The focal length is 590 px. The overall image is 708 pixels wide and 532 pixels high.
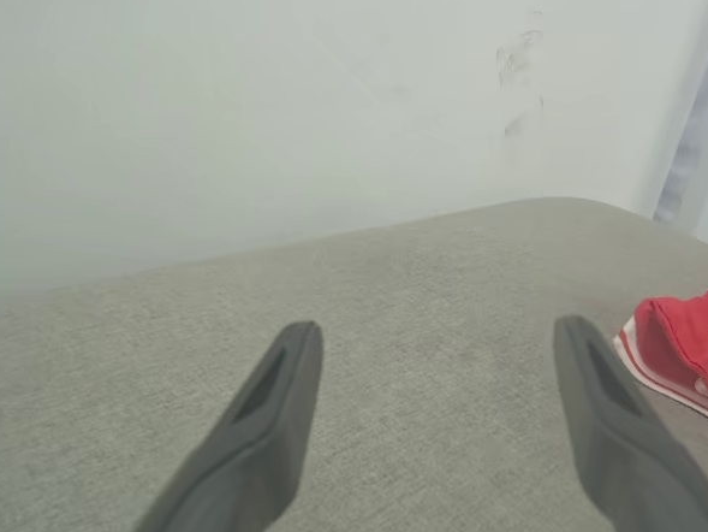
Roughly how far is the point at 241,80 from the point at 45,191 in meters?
0.185

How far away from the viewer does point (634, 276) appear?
42.8 cm

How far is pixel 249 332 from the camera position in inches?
12.69

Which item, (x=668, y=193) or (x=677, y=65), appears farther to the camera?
(x=668, y=193)

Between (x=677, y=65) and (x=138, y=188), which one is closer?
(x=138, y=188)

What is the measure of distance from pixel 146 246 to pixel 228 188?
3.59 inches

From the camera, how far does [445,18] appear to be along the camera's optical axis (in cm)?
66.0

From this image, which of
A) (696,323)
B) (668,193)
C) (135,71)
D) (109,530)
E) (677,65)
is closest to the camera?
(109,530)

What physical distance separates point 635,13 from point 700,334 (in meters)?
0.732

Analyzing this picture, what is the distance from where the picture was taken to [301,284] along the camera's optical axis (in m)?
0.376

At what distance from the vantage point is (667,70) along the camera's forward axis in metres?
0.941

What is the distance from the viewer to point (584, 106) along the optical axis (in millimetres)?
860

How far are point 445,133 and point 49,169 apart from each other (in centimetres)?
41.9

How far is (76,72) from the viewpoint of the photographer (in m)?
0.492

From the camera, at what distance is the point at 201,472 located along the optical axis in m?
0.075

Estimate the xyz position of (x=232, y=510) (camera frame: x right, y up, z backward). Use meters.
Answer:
(-0.014, -0.029, -0.072)

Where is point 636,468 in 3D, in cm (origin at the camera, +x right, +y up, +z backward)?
(3.5, -2.5, -6.7)

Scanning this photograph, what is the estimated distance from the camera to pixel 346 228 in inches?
27.53

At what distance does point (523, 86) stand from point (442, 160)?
0.159 m

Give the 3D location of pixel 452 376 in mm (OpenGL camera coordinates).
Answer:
(50, -55, -292)

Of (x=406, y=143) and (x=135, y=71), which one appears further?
(x=406, y=143)

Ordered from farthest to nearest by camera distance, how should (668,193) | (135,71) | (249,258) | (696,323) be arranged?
(668,193) → (135,71) → (249,258) → (696,323)

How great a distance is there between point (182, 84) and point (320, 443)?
1.282 ft
